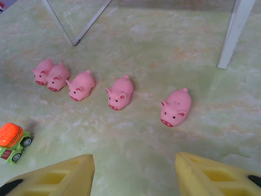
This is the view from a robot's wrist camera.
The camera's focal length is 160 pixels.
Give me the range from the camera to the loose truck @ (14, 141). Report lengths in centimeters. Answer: 21.0
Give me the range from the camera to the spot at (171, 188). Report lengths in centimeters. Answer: 16.8
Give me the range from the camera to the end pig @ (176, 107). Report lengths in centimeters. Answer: 18.7
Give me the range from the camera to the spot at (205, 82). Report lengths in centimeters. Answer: 22.5
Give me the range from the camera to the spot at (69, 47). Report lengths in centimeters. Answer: 33.3
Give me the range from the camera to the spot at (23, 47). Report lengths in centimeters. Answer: 37.1
